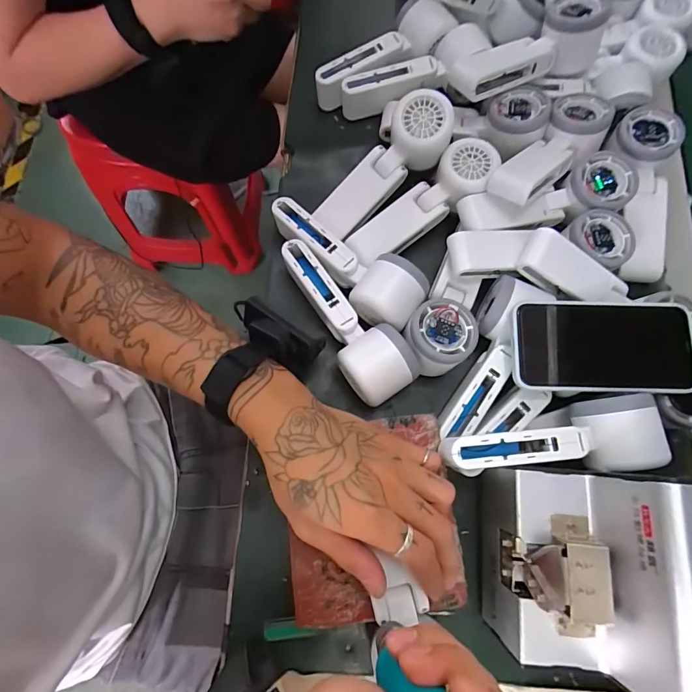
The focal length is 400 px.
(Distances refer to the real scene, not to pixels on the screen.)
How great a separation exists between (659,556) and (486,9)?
1.677 feet

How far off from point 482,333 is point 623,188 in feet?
0.61

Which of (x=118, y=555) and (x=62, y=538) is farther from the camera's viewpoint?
(x=118, y=555)

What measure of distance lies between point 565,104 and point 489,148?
0.340 feet

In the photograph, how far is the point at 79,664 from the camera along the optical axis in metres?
0.41

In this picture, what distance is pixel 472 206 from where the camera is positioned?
38.4 cm

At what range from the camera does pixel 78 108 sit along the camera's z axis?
23.33 inches

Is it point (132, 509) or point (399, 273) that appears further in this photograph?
point (132, 509)

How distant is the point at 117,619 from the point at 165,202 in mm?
1038

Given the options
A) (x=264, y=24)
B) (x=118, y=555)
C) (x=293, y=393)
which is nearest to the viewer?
(x=293, y=393)

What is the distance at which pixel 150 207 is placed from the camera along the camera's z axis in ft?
3.81

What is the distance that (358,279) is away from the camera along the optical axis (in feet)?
1.23

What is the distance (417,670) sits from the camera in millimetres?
186

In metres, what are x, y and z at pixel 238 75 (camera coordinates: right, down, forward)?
(-0.127, -0.318, 0.474)

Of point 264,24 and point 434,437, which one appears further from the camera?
point 264,24

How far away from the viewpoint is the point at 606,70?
42.5cm

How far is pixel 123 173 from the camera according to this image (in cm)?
77.6

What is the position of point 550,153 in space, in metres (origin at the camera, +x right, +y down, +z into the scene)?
(0.197, -0.185, 0.387)

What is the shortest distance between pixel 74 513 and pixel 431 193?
1.367ft

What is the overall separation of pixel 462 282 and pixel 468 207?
0.07 m

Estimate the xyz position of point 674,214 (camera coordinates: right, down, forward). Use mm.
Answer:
(326, -130, 400)

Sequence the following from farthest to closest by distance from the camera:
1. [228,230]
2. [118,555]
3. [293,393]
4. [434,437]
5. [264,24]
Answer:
[228,230] → [264,24] → [118,555] → [434,437] → [293,393]

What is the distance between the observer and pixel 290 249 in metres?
0.38
